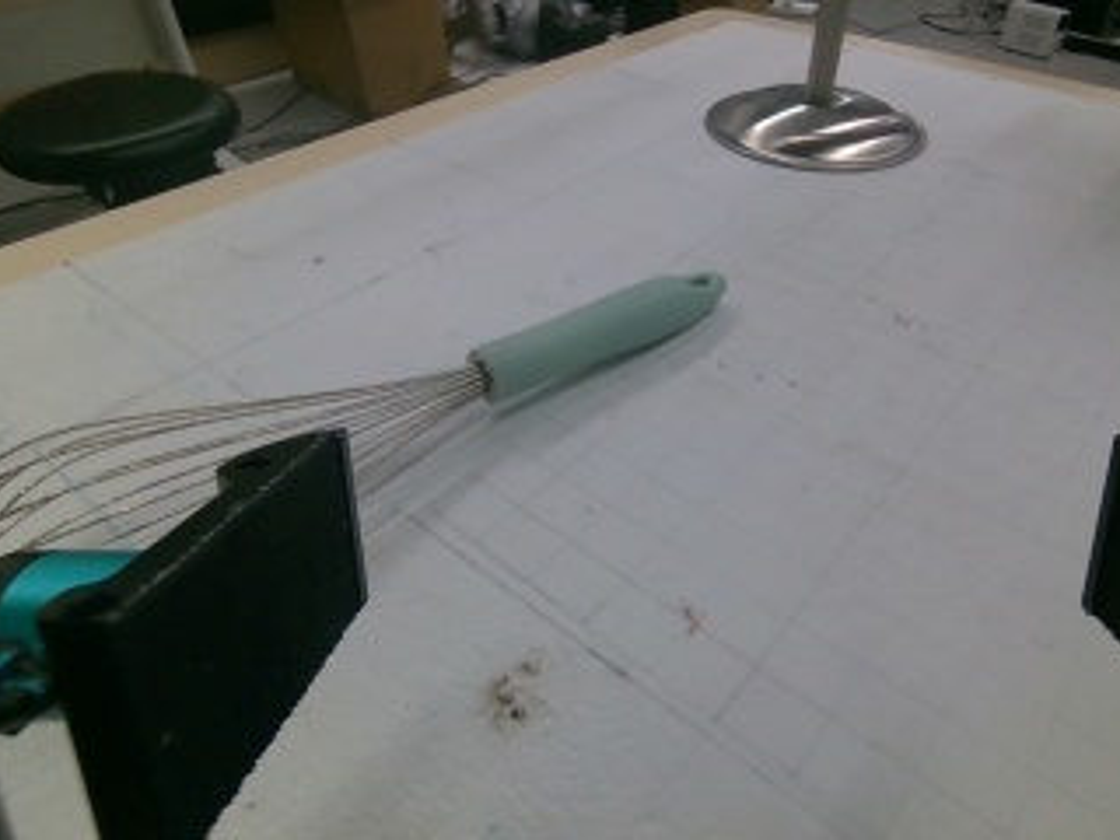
Prompt: So the gripper opens to 2in. Is the pale green handle too wide for it?
Response: no

Prompt: camera fixed. does the cardboard box @ column 365, row 43 move left or right to get centred horizontally?
Response: right

Prompt: Tell me: right or left, which way does the whisk have to move to be centred across the width of the photo?
Response: right

Prompt: Seen in the photo, is the pale green handle positioned left or right of the whisk?
Response: right

Prompt: Against the whisk, is the cardboard box @ column 365, row 43 farther from or nearer to the camera? Reply farther or closer.
Response: farther

Prompt: To drag the cardboard box @ column 365, row 43 across to the pale green handle, does it go up or down in the image?
Response: down

Prompt: Is the cardboard box @ column 365, row 43 closer to the camera than the pale green handle? Answer closer if so, farther if not.
Response: farther

Prompt: To place the cardboard box @ column 365, row 43 at the whisk, would a person move it down or up in the picture?
Response: down

